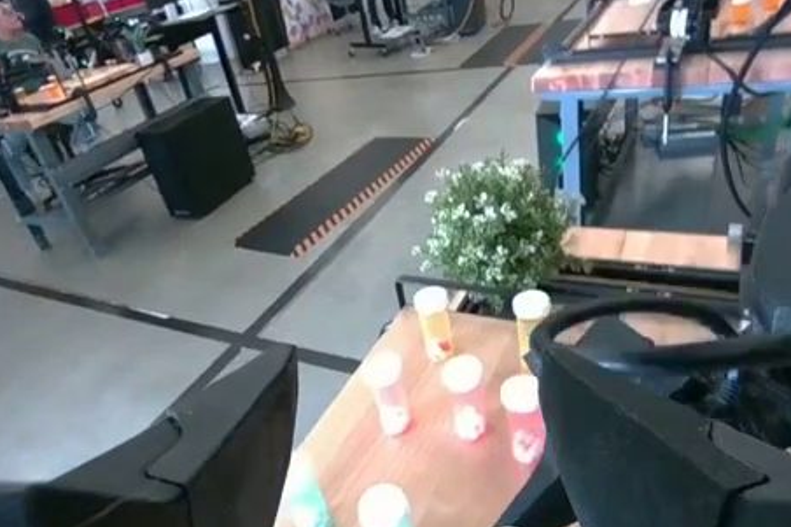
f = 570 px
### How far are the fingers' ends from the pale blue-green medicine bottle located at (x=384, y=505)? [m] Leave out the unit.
0.231

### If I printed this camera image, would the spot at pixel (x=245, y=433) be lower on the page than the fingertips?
yes

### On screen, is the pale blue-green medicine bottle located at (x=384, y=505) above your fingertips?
no

